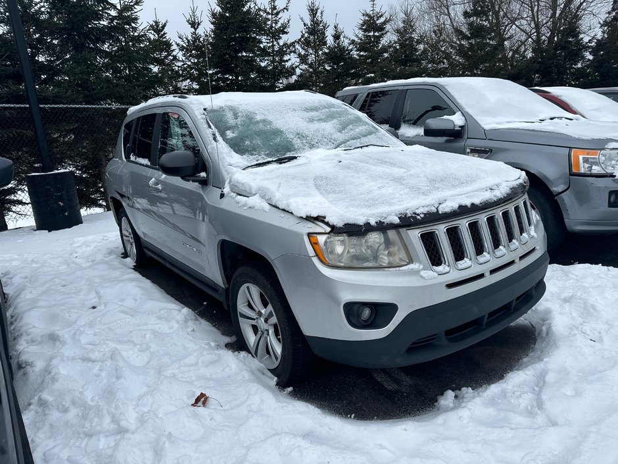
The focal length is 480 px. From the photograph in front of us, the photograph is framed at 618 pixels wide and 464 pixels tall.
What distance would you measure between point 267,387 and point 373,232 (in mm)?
1167

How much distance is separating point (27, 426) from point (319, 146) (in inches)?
99.5

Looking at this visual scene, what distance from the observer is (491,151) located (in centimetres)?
486

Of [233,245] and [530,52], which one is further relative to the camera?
[530,52]

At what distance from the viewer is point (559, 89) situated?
329 inches

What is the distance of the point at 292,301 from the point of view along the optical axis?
2520mm

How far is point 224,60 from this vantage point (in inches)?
605

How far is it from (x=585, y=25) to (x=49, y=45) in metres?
26.6

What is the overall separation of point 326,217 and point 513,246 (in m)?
1.16

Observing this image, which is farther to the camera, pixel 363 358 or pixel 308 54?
pixel 308 54

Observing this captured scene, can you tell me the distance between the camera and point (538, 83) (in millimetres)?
20312

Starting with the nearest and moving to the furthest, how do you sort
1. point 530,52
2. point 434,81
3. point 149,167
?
point 149,167, point 434,81, point 530,52

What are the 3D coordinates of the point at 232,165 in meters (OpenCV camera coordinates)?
(-0.51, -0.44, 3.15)

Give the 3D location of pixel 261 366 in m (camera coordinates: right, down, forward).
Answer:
(-0.31, 0.86, 3.05)

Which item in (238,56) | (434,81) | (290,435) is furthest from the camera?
(238,56)

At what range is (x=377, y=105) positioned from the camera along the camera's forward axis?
6414 mm

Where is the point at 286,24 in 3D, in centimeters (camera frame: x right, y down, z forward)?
(-81, -746, 1711)

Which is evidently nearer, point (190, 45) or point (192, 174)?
point (192, 174)

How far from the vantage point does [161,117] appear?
13.7 ft

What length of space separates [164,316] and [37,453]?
60.0 inches

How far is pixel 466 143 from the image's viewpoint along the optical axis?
510 cm

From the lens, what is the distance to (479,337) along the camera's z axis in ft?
8.34

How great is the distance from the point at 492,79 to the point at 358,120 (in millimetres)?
2827
